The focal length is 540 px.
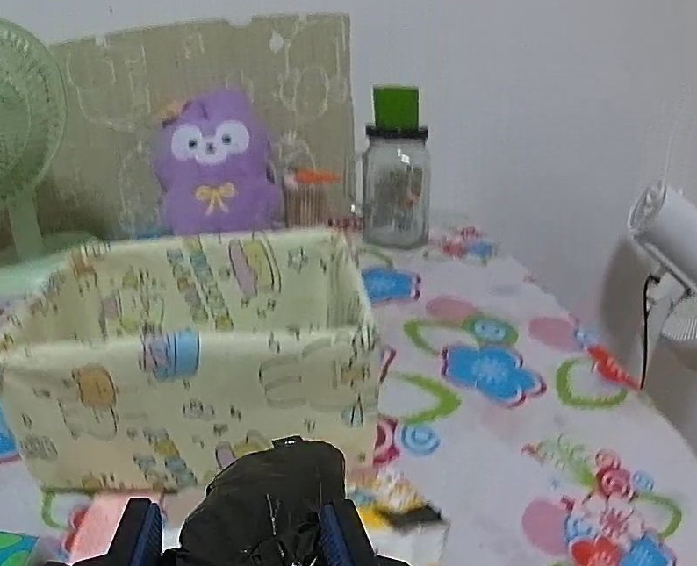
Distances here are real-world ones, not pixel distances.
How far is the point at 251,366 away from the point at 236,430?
1.53 inches

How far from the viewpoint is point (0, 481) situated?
271mm

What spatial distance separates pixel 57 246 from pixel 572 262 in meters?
0.784

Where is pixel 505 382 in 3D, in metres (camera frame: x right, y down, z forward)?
(0.119, 0.070, 0.389)

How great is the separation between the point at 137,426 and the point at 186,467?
0.120ft

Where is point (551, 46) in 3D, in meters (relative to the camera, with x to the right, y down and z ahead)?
(0.314, -0.358, 0.718)

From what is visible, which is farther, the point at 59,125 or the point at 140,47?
the point at 140,47

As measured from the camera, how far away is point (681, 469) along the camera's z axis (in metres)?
0.302

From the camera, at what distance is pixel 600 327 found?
92.5 centimetres

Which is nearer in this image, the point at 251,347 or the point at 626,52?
the point at 251,347

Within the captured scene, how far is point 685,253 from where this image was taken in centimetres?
67.5

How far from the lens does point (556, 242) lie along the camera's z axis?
0.842 meters

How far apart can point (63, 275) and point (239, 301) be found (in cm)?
12.7

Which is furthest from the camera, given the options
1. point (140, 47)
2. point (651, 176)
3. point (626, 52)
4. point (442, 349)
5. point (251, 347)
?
point (651, 176)

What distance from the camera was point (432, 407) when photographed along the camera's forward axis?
0.359 m

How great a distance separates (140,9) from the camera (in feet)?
2.001

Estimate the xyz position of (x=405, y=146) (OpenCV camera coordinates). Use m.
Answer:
(0.068, -0.154, 0.600)

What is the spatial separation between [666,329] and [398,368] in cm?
56.2

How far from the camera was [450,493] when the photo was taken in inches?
11.24

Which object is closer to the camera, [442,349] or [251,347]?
[251,347]

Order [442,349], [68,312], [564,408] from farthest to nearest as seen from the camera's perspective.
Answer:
1. [442,349]
2. [564,408]
3. [68,312]

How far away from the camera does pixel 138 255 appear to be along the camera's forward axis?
0.366 meters

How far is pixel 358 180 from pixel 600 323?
522mm
